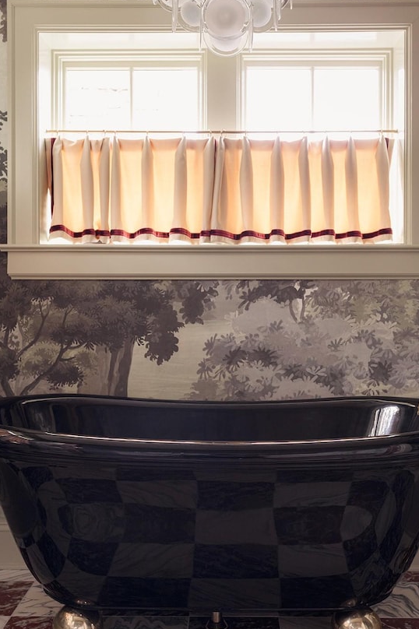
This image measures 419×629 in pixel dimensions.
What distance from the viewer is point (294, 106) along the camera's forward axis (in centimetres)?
280

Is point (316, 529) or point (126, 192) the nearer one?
point (316, 529)

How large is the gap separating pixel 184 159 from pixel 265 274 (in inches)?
23.6

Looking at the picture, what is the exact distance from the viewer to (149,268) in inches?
100

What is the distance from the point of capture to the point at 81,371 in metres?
2.58

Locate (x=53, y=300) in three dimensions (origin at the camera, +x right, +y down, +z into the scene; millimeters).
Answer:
(-644, -57, 2580)

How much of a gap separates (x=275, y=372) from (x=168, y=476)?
1.01 meters

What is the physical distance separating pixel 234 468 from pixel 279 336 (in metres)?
1.02

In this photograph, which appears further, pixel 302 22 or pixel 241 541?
pixel 302 22

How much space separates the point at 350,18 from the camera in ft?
8.21

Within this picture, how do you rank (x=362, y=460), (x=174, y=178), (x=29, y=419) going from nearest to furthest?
(x=362, y=460) < (x=29, y=419) < (x=174, y=178)

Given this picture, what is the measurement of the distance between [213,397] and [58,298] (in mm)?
760

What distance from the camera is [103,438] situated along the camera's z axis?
1.64m

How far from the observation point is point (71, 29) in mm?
2540

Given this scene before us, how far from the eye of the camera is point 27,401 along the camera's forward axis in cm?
228

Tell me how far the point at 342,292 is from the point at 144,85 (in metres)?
1.30

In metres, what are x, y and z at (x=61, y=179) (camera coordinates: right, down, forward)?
(-0.63, -0.58, 2.65)

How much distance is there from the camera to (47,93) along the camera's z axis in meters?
2.71

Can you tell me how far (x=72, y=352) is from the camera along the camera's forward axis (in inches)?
102

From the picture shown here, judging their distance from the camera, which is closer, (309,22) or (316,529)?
(316,529)

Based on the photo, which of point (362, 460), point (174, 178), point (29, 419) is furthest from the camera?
point (174, 178)

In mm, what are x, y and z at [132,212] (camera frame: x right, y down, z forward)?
(-338, -444, 2711)

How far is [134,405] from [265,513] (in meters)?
0.83
